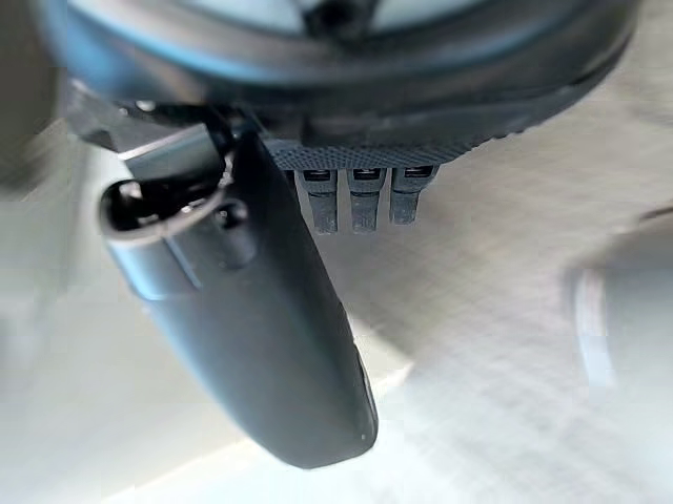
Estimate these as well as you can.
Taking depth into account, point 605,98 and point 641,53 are 73 millimeters apart.
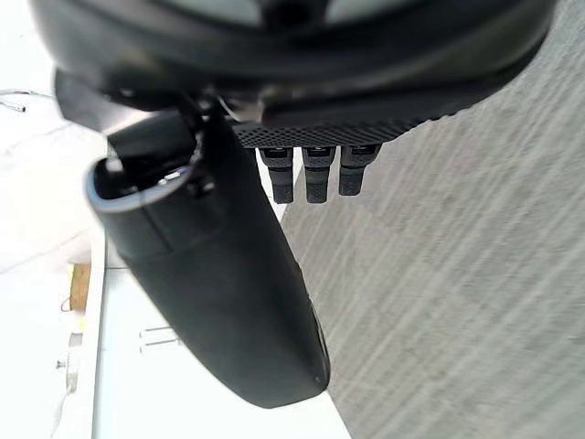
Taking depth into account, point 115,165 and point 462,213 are 688 millimeters apart.
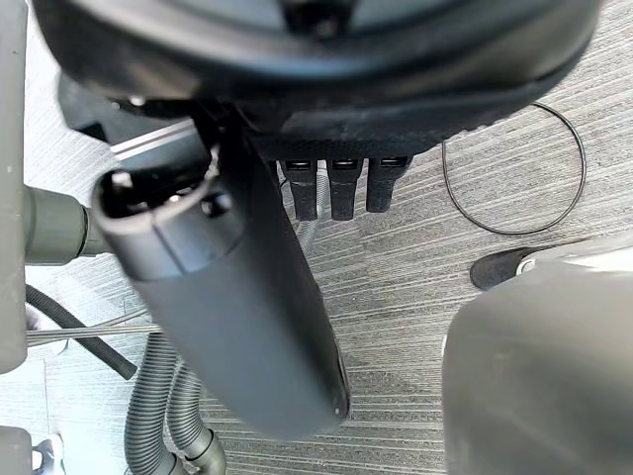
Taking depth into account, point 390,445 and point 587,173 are 605 millimeters apart.
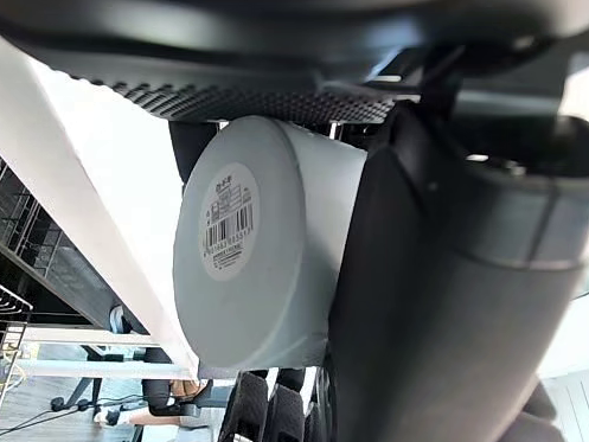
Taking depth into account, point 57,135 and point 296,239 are 147 millimeters apart.
